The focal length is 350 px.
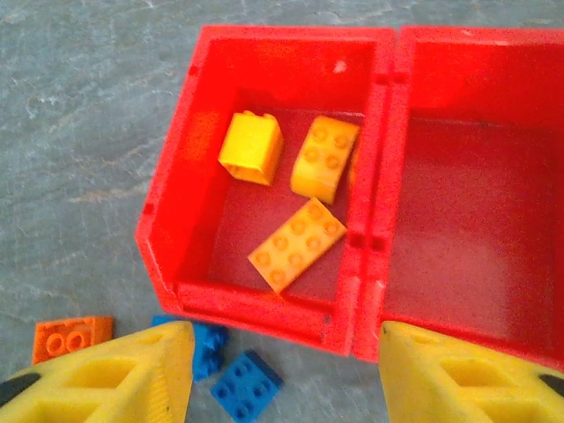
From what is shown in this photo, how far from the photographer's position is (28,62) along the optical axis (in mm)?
361

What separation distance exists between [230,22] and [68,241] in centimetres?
24.2

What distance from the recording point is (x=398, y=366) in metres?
0.079

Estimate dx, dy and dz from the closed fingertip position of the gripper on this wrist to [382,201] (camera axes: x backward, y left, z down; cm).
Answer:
(-7.0, -4.5, -3.9)

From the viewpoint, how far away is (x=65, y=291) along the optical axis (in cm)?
27.3

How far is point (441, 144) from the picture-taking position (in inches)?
9.59

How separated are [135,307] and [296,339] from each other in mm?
134

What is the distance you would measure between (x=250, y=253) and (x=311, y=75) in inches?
5.11

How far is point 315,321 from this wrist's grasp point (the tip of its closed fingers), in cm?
10.0

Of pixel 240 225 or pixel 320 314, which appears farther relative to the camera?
pixel 240 225

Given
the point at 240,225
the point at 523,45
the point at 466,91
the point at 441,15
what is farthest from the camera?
the point at 441,15

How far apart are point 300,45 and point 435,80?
8.6 cm

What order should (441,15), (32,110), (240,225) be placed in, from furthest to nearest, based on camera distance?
(32,110) > (441,15) > (240,225)

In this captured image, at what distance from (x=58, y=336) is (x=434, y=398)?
0.864 ft

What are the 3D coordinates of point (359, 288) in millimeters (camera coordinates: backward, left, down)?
(-160, -34, 37)

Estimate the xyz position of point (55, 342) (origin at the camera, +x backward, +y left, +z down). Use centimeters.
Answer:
(-24.1, 16.3, 9.5)

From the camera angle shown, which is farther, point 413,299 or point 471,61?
point 413,299

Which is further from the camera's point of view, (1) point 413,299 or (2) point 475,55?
(1) point 413,299

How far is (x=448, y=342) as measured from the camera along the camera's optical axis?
3.01 inches

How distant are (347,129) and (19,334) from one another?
0.979ft

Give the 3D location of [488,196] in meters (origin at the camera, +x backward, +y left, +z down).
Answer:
(-0.227, -0.135, -0.008)

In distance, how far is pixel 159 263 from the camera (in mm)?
196

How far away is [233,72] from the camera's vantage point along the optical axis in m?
0.239

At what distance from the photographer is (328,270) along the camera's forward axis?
0.235m

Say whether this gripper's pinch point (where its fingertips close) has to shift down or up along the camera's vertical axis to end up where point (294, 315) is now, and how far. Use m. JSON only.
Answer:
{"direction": "down", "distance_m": 0.025}

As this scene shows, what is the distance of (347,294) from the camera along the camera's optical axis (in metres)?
0.163

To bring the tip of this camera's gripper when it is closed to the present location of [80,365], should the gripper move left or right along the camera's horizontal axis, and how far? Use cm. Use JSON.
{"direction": "left", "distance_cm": 4.1}
